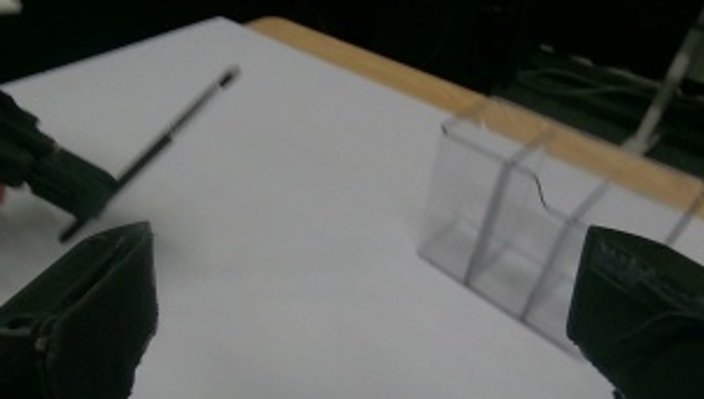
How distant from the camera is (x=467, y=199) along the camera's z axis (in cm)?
31.1

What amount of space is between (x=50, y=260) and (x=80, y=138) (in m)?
0.157

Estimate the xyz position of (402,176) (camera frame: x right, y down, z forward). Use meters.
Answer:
(0.041, -0.019, 0.436)

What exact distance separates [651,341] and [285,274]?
0.280 meters

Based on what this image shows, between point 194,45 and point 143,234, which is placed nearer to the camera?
point 143,234

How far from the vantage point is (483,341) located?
309 mm

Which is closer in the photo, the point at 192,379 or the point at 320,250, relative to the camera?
the point at 192,379

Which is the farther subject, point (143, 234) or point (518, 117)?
point (518, 117)

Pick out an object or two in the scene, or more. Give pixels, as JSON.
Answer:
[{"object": "pen", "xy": [169, 131]}]

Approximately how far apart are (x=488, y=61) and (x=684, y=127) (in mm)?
694

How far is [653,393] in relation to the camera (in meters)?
0.075

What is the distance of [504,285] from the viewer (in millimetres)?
319

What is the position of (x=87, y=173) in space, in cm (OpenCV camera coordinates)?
(-15.0, -1.5, 27.7)

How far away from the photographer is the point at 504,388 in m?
0.285

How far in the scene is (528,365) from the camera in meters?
0.299

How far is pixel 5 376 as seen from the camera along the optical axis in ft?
0.188

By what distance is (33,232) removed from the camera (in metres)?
0.351

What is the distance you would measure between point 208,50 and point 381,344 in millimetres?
450
